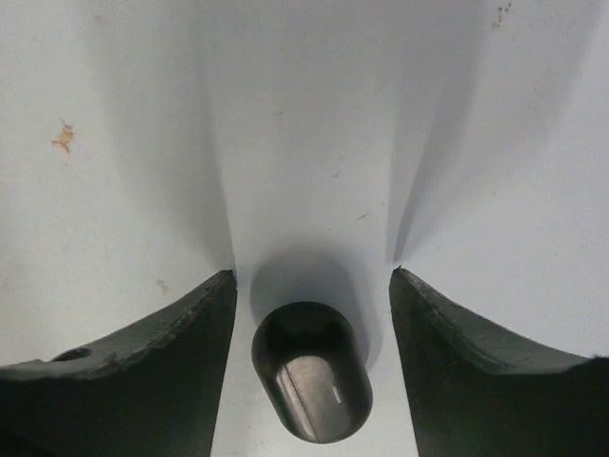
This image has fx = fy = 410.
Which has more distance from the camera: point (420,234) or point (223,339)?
Point (420,234).
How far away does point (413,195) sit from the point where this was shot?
0.14 m.
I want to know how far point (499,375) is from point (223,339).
0.09 m.
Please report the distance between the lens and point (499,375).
0.06 m.
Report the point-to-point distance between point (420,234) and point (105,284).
0.11 m.
